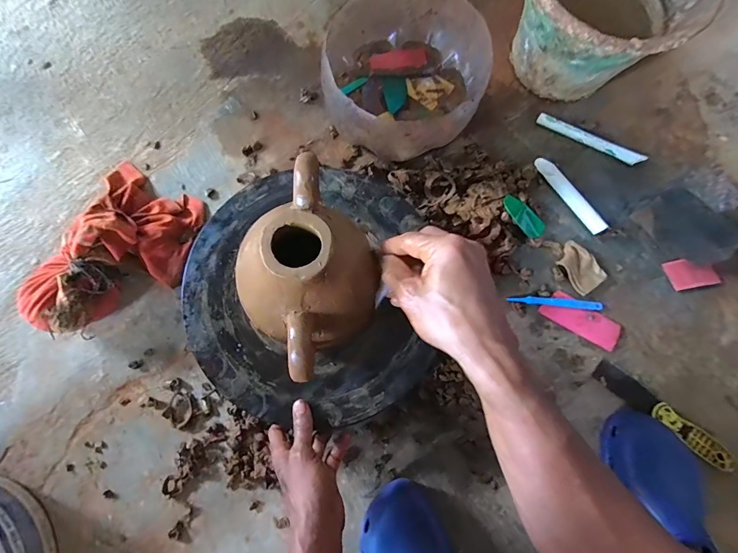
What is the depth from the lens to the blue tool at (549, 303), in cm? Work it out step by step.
Edges: (508, 297), (604, 306)
Real span across the view ≈ 14.5 cm
Apparent span = √((604 - 508)² + (306 - 297)²) = 96 px
Focal length ≈ 380 px
Depth = focal length · real span / apparent span = 380 · 14.5 / 96 = 57.4 cm
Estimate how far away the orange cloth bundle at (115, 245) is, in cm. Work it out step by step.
Edges: (149, 180), (33, 327)
Real span across the view ≈ 27.9 cm
Apparent span = √((149 - 33)² + (327 - 180)²) = 187 px
Depth = focal length · real span / apparent span = 380 · 27.9 / 187 = 56.7 cm
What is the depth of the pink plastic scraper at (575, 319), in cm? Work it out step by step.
Edges: (539, 307), (614, 349)
Real span across the view ≈ 13.0 cm
Apparent span = √((614 - 539)² + (349 - 307)²) = 86 px
Depth = focal length · real span / apparent span = 380 · 13.0 / 86 = 57.4 cm
